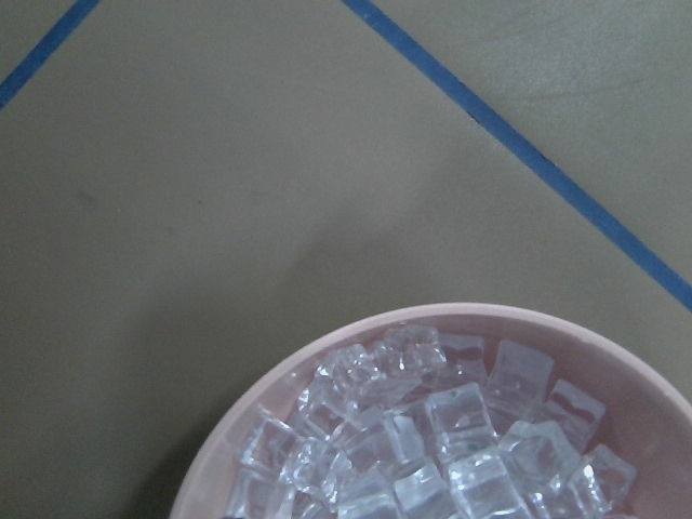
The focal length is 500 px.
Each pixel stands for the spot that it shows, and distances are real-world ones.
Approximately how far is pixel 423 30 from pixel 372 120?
0.177 feet

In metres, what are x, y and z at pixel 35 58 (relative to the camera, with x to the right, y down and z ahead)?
(-0.165, -0.106, 0.264)

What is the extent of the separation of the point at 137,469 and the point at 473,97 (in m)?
0.26

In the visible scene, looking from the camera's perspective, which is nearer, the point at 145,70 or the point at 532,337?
the point at 532,337

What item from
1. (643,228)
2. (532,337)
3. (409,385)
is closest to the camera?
(532,337)

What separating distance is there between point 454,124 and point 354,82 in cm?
5.7

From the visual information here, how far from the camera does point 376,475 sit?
20.7 cm

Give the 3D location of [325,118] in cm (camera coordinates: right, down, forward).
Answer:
(-1.1, -7.3, 26.2)

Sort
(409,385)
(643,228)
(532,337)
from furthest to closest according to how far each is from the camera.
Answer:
(643,228)
(409,385)
(532,337)

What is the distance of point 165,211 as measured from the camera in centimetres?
26.3

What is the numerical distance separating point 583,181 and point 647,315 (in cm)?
7.8

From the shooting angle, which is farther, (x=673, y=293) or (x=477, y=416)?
(x=673, y=293)

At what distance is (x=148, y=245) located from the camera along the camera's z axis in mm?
263

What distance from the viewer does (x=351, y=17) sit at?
262mm

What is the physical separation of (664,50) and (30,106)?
335 millimetres

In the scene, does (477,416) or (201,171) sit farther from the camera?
(201,171)

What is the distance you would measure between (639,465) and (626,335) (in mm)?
76

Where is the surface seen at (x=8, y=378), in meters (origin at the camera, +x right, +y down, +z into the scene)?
(-0.180, 0.064, 0.264)

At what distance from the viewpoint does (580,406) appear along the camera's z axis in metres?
0.21

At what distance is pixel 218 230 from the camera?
263mm

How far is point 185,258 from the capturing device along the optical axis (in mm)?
263

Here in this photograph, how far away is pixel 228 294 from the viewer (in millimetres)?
263

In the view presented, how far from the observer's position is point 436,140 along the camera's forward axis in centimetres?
26.1
